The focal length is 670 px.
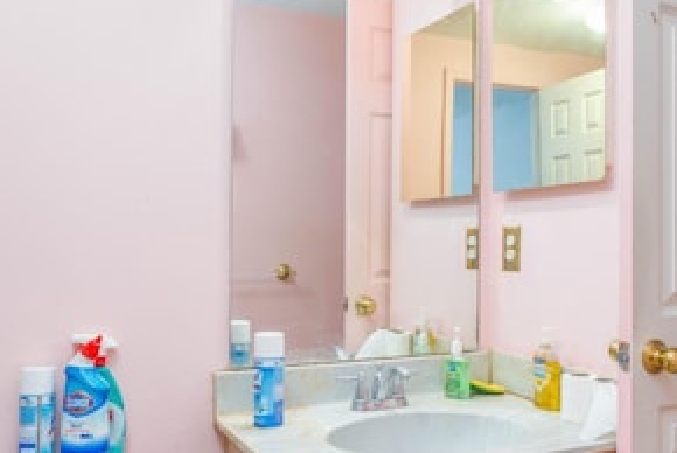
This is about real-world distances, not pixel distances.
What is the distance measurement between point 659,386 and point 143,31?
130 centimetres

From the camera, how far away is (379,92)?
181 cm

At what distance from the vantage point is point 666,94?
1255mm

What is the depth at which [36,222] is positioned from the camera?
141cm

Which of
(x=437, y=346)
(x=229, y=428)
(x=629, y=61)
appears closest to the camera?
(x=629, y=61)

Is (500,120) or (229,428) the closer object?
(229,428)

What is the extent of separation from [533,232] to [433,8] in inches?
26.6

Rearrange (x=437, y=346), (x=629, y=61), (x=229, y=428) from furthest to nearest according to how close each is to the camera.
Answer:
(x=437, y=346) → (x=229, y=428) → (x=629, y=61)

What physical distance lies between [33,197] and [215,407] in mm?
605

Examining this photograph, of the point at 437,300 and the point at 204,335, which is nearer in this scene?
the point at 204,335

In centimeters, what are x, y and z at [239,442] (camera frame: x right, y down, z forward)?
(-20, 45, 137)

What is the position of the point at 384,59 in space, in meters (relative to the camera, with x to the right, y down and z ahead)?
(0.12, -0.45, 1.80)

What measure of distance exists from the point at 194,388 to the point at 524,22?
48.9 inches

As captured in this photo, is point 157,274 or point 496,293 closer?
point 157,274

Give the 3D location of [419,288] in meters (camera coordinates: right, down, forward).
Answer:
(0.22, 0.17, 1.83)

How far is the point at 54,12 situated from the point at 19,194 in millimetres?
391

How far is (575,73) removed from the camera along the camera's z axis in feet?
5.31

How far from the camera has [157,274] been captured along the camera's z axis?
1.50 metres

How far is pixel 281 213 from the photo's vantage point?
1647 mm

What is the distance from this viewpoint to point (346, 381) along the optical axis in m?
1.67

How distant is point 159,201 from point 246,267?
25cm

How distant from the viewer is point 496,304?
1857 mm

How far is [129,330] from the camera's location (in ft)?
4.82
